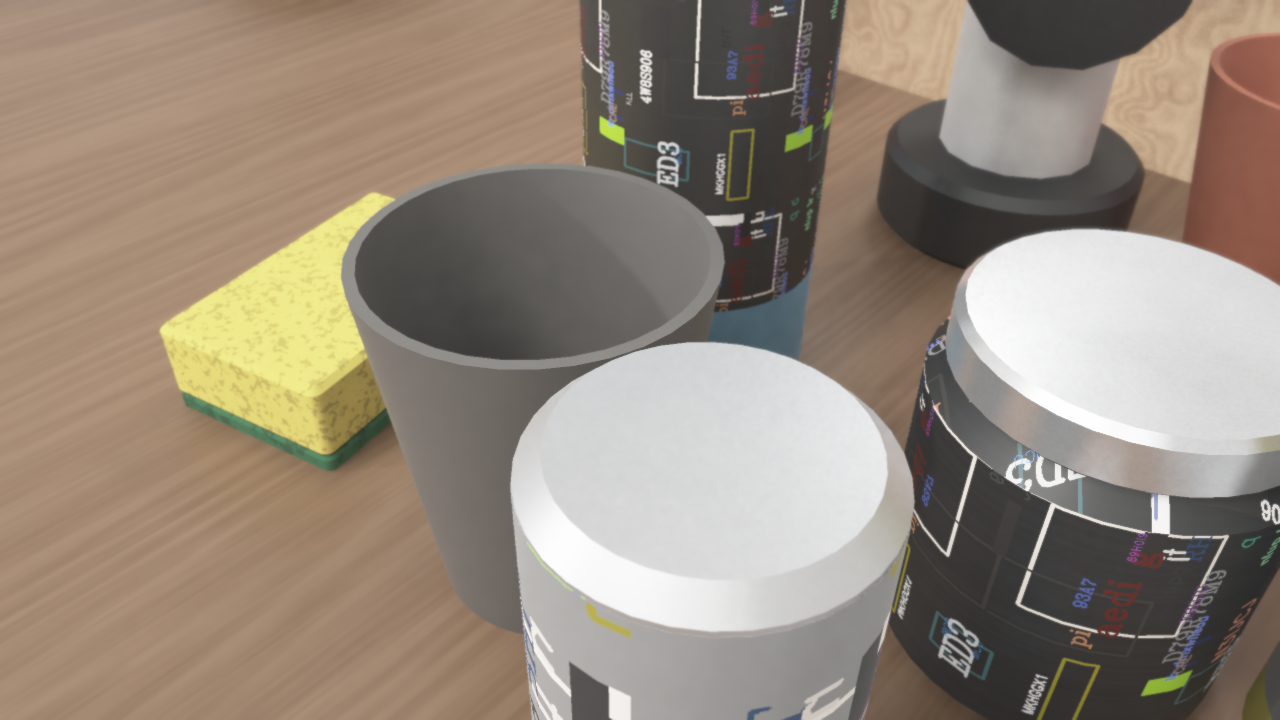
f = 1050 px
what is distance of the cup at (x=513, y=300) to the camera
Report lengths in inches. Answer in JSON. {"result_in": 11.3}
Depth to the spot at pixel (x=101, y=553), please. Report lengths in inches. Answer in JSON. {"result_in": 11.7}
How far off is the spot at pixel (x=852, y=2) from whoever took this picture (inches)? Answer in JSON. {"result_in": 35.6}
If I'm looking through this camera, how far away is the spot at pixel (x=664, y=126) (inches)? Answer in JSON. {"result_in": 11.3}
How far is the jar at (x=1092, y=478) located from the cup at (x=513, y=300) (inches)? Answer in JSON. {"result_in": 6.0}
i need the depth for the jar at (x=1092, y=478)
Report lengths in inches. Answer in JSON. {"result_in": 8.1}
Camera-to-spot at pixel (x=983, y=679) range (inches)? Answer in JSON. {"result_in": 9.6}
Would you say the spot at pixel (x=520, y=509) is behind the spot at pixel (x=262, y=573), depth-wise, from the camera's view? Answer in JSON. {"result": false}
